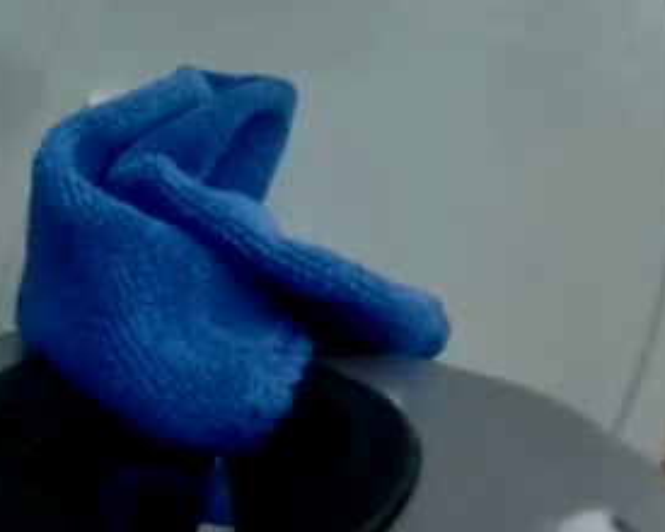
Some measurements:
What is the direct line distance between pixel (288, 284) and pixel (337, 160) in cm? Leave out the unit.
6.3
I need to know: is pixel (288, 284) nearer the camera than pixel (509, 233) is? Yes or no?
Yes
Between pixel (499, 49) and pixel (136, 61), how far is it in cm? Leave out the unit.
14.7
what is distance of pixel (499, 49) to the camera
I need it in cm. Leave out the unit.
12.0
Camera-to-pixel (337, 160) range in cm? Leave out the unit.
12.5
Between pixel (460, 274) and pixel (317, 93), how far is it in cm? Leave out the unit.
7.6
